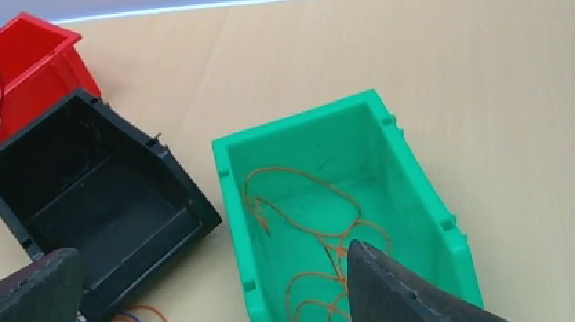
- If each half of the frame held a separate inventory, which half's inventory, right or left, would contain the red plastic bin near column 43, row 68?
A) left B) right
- A
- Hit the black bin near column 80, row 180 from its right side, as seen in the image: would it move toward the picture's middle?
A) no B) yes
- A
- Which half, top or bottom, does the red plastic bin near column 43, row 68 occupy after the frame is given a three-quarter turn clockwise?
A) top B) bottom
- B
